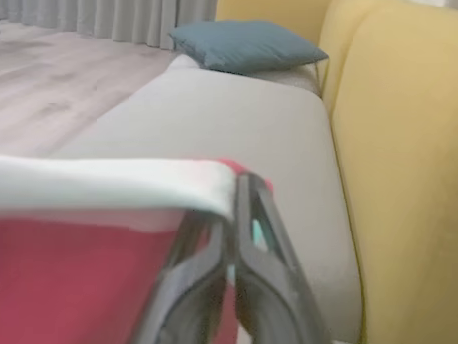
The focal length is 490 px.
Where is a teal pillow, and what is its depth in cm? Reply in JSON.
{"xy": [236, 47], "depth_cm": 176.3}
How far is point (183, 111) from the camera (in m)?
1.176
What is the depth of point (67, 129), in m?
1.970
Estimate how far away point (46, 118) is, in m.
2.048
